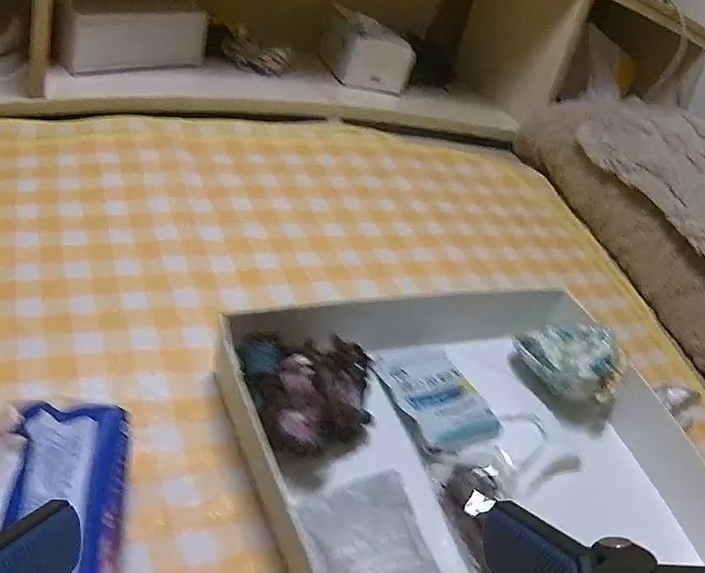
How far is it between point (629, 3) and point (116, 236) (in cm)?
81.3

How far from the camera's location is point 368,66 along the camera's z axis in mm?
814

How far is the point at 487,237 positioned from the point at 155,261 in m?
0.358

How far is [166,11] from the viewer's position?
2.241 ft

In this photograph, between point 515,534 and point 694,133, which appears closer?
point 515,534

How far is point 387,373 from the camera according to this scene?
44.6 cm

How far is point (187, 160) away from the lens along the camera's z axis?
23.30 inches

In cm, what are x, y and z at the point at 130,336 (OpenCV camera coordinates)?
(-15.4, 3.3, 40.6)

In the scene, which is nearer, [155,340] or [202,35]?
[155,340]

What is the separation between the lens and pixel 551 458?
41.3 cm

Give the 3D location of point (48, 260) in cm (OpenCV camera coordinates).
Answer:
(-23.4, -2.5, 43.3)

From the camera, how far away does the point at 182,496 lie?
0.331 m

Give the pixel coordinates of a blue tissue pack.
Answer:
(63, 487)

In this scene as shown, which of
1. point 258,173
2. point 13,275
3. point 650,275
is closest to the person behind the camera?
point 13,275

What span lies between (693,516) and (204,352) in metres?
0.399

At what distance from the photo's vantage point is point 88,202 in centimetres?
50.0

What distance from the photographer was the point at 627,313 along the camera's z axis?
2.114ft

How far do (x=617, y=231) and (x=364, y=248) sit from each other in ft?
1.195
